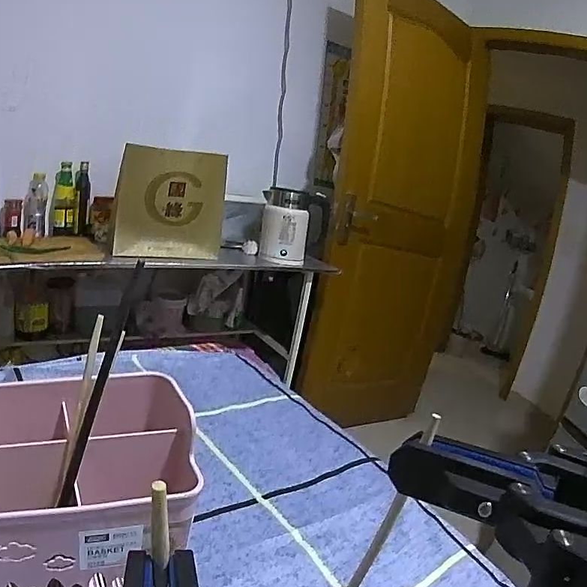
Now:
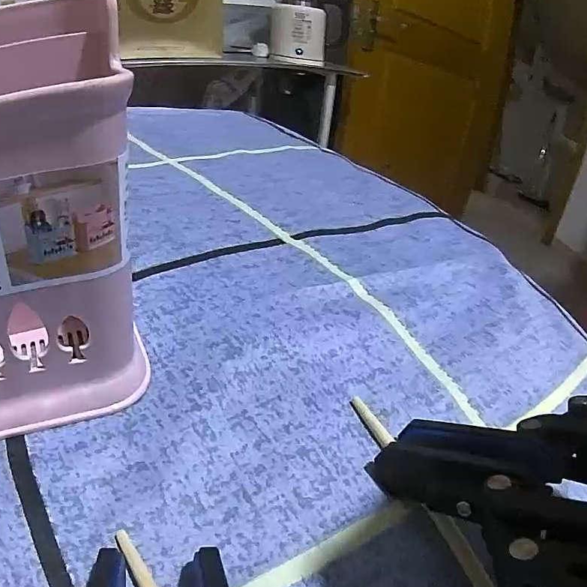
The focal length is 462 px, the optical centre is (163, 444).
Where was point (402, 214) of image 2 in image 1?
[337, 465]
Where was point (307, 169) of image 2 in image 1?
[278, 425]
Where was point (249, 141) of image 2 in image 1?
[239, 392]
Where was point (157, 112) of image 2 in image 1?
[176, 355]
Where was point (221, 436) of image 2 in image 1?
out of view
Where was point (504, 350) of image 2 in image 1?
[383, 566]
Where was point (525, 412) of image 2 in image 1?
out of view
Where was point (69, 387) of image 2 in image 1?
out of view
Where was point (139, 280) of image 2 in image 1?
hidden
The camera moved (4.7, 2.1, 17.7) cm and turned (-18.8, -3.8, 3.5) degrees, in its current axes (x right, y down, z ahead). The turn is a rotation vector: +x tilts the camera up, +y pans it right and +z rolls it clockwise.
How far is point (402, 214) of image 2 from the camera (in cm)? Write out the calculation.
In image 1: (337, 465)
Lens distortion: too large to triangulate
Depth: about 26.2 cm
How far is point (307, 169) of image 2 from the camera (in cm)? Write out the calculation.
In image 1: (278, 425)
Lens distortion: too large to triangulate
Depth: about 31.0 cm
